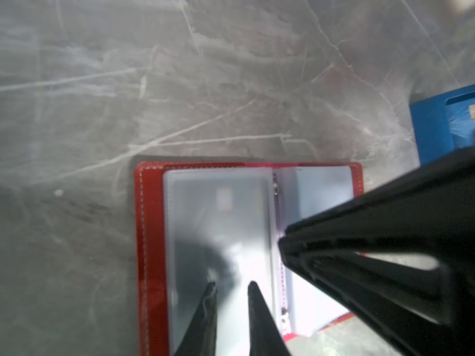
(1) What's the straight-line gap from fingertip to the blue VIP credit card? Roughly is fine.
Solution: That's about 9 inches.
